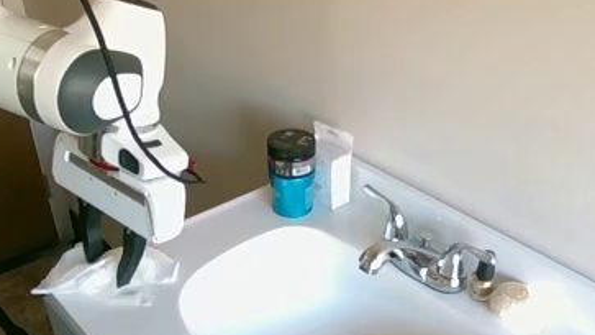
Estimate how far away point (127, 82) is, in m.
0.63
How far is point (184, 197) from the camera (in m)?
0.73
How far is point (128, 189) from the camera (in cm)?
73.2
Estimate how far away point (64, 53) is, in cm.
58.2
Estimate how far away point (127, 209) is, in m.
0.74
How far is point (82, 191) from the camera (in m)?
0.78
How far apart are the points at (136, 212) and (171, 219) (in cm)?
4.2
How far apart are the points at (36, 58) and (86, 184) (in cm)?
21.7
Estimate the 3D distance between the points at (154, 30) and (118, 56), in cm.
6.7
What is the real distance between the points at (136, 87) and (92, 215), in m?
0.23
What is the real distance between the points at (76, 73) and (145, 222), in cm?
20.0
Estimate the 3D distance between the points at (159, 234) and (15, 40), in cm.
24.1
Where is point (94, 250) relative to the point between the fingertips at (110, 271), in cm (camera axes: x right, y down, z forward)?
-2.2, -2.7, 0.3
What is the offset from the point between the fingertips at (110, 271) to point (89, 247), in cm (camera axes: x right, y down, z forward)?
-2.5, -3.2, -0.6
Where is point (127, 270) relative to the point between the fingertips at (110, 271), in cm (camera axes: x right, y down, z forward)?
3.4, -0.5, -4.0
